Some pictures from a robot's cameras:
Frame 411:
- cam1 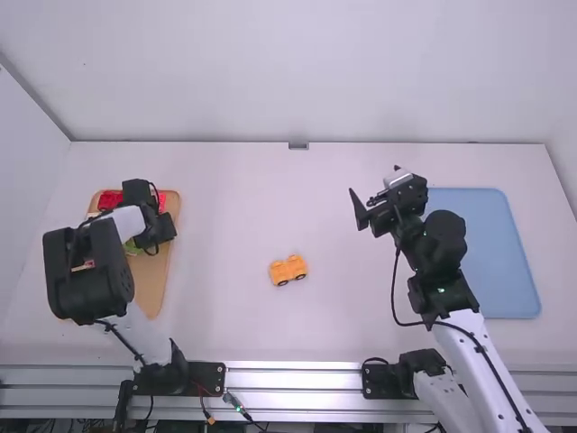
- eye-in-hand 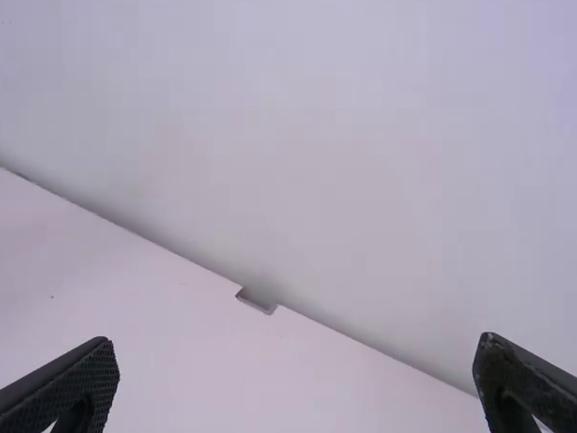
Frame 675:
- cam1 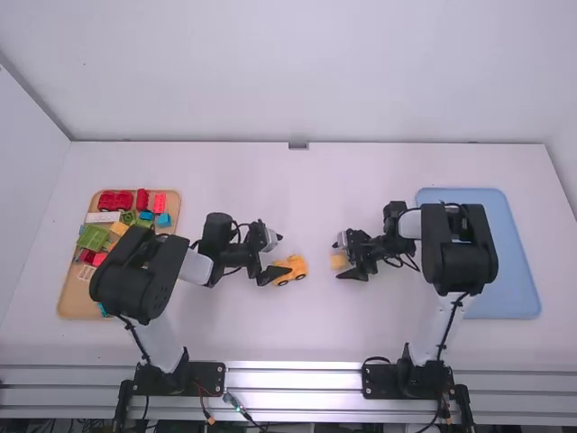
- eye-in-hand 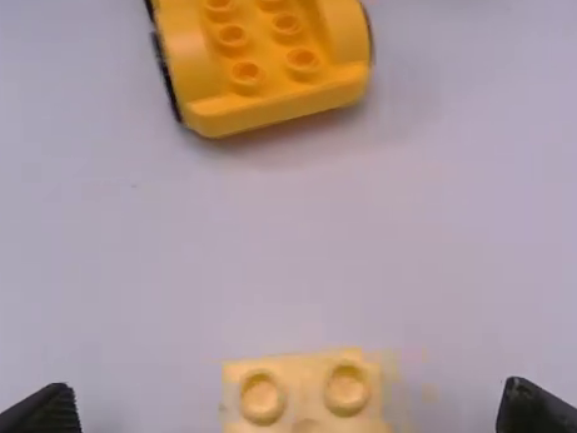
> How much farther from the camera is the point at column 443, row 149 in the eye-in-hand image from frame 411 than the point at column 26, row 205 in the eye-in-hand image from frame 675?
28.9 cm
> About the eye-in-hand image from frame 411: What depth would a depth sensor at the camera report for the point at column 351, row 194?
49.6 cm
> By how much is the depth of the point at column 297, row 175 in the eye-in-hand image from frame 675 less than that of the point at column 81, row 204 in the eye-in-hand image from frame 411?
59.1 cm
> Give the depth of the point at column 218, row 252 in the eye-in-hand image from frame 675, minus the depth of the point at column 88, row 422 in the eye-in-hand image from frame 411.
4.9 cm
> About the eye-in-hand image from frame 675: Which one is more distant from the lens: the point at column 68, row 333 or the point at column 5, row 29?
the point at column 5, row 29
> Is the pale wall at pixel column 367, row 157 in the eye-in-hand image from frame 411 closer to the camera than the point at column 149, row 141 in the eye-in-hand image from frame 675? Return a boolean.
false
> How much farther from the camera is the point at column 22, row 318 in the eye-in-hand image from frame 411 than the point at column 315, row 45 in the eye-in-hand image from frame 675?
32.4 cm
